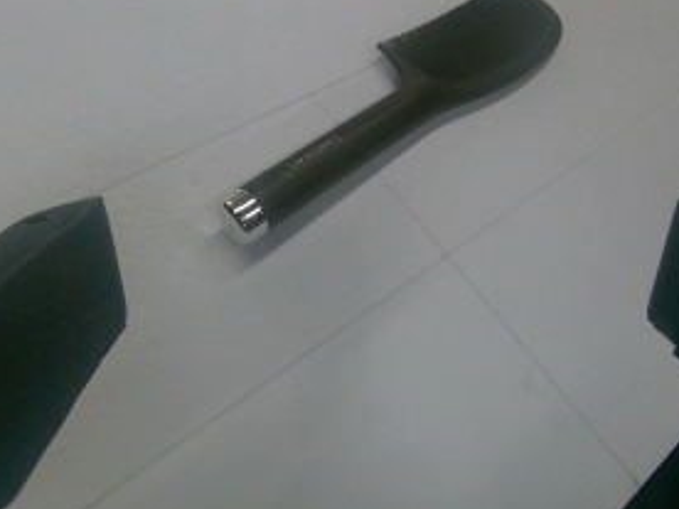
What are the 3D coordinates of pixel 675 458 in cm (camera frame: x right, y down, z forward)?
(12.4, 7.6, 19.2)

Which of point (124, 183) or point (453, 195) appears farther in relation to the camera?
point (453, 195)

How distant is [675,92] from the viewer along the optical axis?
0.276 meters

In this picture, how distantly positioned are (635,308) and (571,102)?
0.351 ft

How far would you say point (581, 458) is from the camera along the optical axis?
18.6cm

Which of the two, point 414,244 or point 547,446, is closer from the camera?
point 547,446

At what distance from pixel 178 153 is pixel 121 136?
2.3 centimetres

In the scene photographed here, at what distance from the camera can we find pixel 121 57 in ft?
0.745

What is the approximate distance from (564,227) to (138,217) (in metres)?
0.173

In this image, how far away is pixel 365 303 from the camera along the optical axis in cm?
19.7

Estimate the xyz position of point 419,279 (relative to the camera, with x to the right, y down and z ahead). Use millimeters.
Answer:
(31, 10, 206)

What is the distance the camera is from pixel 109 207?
19.7 centimetres

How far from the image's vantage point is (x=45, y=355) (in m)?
0.071

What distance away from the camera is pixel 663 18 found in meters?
0.301

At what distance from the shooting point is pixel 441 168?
9.05 inches

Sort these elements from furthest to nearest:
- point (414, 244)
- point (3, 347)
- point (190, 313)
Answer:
1. point (414, 244)
2. point (190, 313)
3. point (3, 347)

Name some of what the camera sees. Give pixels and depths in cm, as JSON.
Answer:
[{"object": "hairbrush", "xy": [409, 97], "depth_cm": 22.7}]

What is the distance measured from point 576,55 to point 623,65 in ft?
0.088
